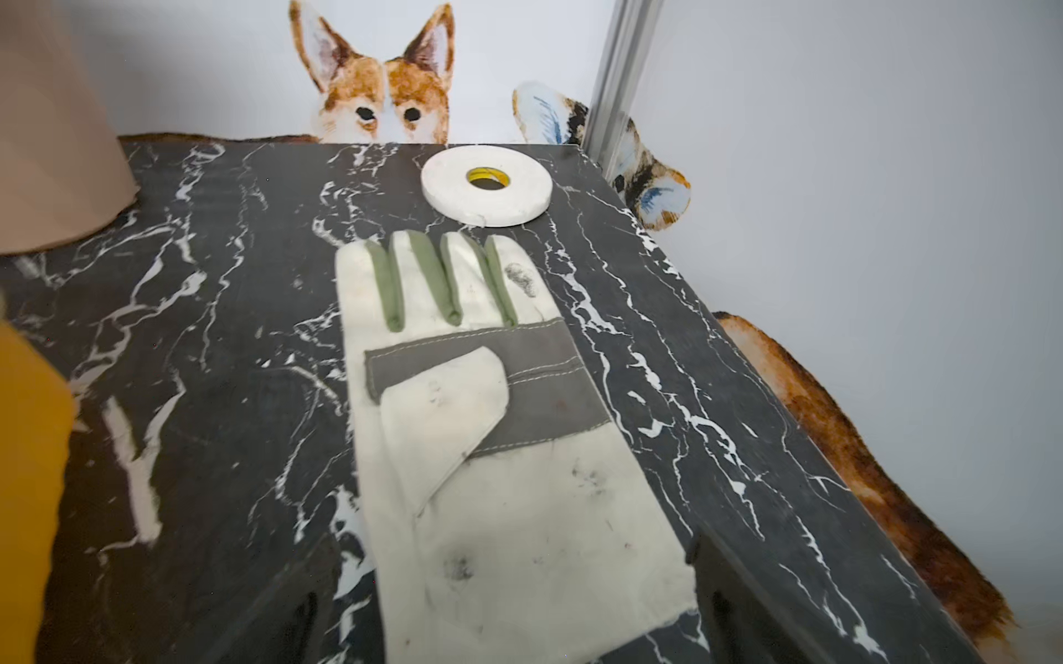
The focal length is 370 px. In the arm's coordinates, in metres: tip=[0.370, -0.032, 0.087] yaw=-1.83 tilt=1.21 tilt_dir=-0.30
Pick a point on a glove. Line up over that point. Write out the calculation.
Glove: at (526, 547)
Spot straight below the gripper: (495, 603)
Offset right in the picture ≈ 0.012 m
Offset up in the picture ≈ 0.020 m
Picture right, in the arm's axes = (cos(yaw), sin(yaw)) = (cos(-1.83), sin(-1.83)) = (-0.256, -0.967)
Picture up, in the arm's axes = (-sin(yaw), cos(yaw)) = (0.967, -0.256)
Move = offset right · picture right + offset up · picture up = 0.012 · (-0.256, -0.967) + 0.020 · (0.967, -0.256) = (0.016, -0.017) m
New position = tip + move = (0.370, -0.032) + (0.016, -0.017) = (0.386, -0.049) m
Length of the move = √(0.016² + (-0.017)²) = 0.023 m
Lined up already (within 0.02 m)? 0.023 ≥ 0.02, so no
